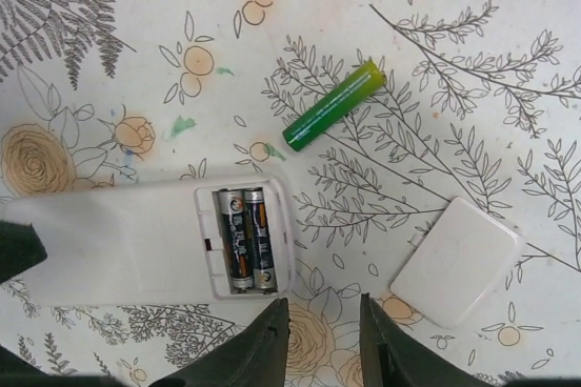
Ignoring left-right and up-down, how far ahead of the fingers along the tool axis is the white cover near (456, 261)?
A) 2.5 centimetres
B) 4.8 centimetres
A
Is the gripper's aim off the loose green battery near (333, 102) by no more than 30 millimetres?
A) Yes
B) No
B
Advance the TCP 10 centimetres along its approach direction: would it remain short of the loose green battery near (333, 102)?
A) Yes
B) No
B
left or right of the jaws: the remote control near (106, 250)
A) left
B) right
A
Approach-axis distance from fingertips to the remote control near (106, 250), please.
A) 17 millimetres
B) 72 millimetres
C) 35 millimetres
C
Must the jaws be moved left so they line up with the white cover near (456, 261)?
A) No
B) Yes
A
